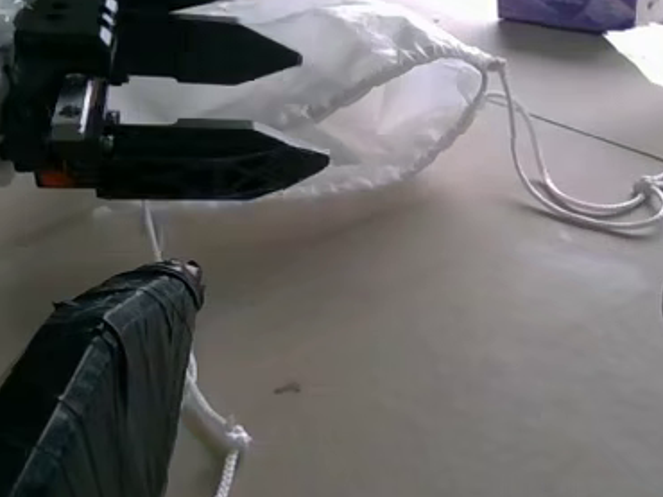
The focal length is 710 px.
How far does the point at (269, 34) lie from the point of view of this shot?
Maybe 296 millimetres.
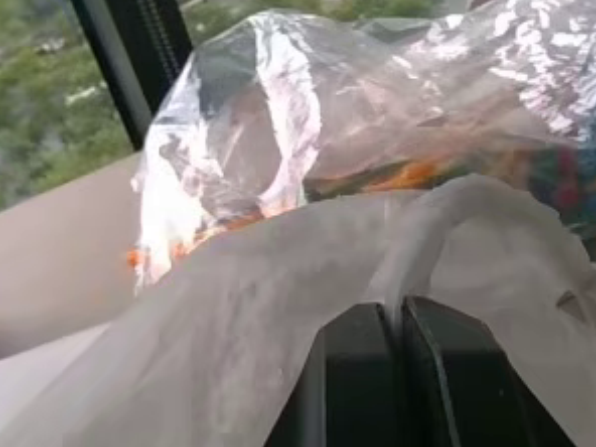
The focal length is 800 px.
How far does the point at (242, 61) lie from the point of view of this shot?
Maybe 367 millimetres.
